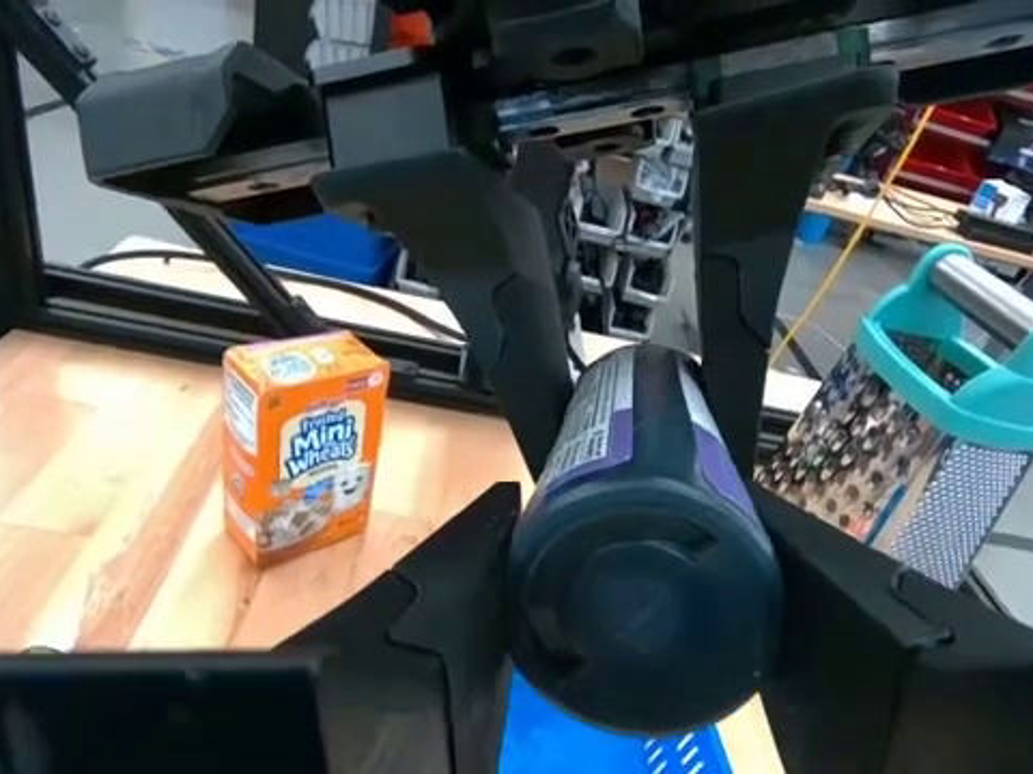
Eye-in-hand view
**Question:** Set the gripper width for the orange packet near 306,439: how wide is it?
**Answer:** 8.2cm

**Question:** I want to know how far the silver grater near 926,439 is from the camera.
**Answer:** 37.0cm

